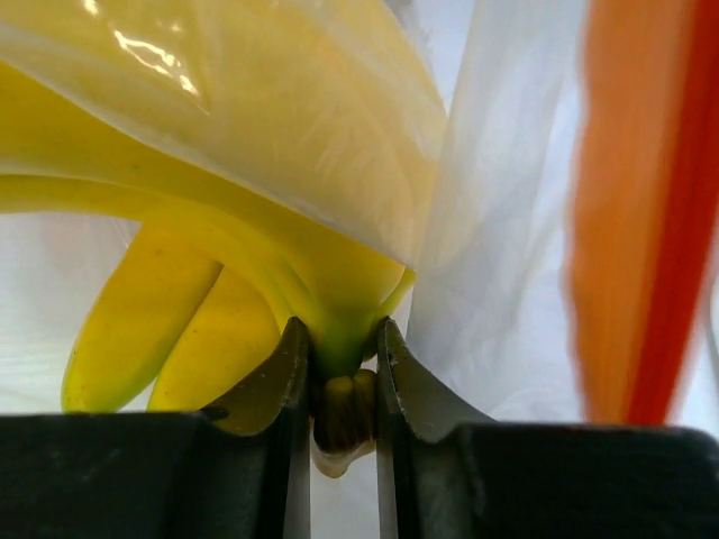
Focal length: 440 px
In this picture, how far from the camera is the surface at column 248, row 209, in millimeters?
136mm
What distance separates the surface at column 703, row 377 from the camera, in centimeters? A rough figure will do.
28cm
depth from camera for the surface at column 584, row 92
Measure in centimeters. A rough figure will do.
27cm
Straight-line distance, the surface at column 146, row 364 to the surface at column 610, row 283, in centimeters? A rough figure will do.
25cm
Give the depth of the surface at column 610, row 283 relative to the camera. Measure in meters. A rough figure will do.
0.26m
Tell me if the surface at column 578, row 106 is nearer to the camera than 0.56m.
Yes
